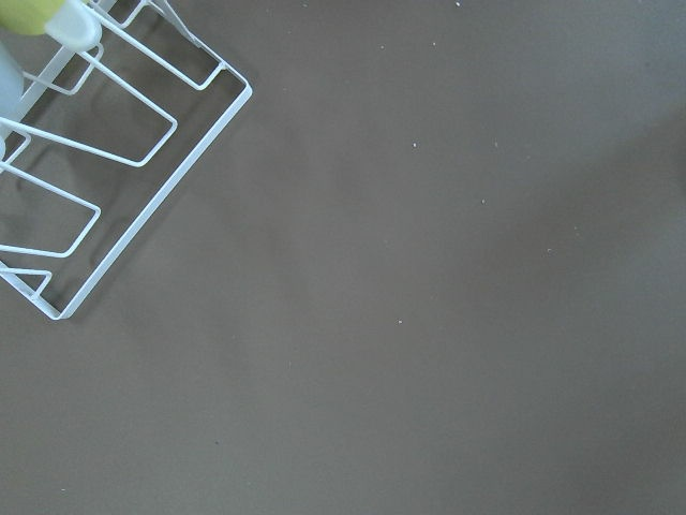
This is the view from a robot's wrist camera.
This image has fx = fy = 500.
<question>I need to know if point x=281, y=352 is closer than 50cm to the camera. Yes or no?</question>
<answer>Yes</answer>
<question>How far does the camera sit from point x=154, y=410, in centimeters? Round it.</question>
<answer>38cm</answer>
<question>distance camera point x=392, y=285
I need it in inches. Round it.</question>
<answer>15in</answer>
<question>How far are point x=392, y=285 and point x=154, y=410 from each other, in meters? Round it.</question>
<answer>0.20m</answer>
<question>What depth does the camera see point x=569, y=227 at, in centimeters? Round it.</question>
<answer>37cm</answer>
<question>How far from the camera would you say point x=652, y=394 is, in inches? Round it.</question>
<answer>14in</answer>
